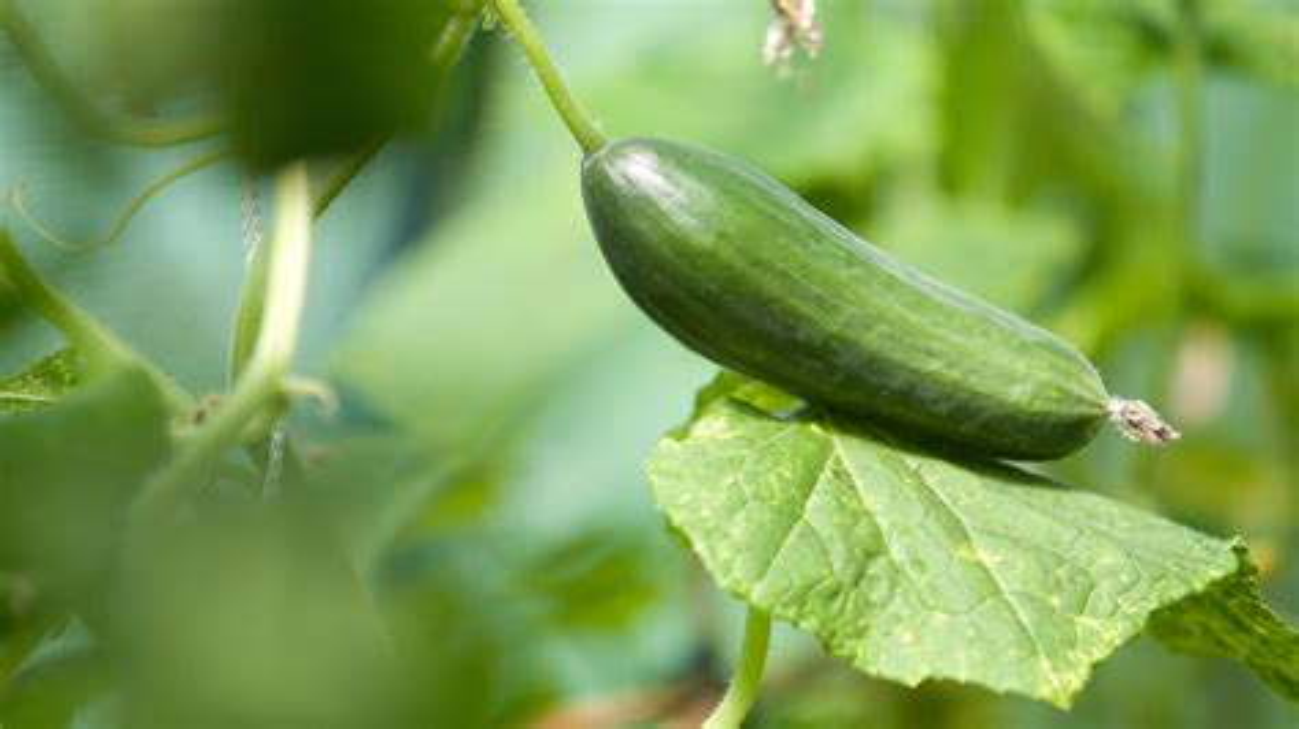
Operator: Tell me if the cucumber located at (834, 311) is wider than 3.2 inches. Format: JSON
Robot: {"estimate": false}
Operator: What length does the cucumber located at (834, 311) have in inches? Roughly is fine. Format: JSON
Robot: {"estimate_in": 5}
